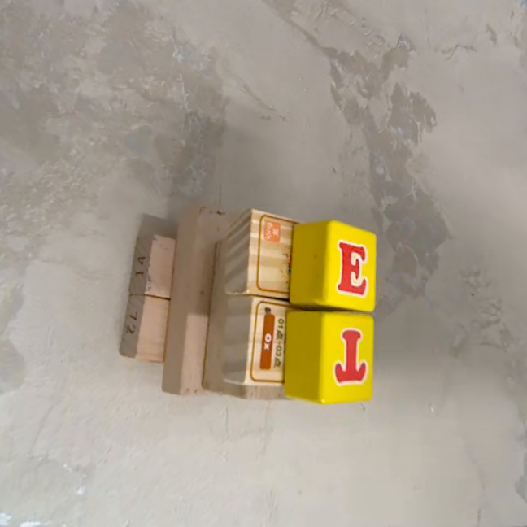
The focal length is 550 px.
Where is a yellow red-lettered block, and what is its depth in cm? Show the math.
Pixel: (330, 368)
Edge pixels: (284, 355), (373, 358)
Size in pixels = √((373 - 284)² + (358 - 355)²) = 89 px
Actual size ≈ 3.4 cm
Depth = focal length × actual size / size in pixels = 550 × 3.4 / 89 = 21.0 cm
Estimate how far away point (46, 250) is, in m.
0.221
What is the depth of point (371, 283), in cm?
21.2
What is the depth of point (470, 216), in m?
0.462
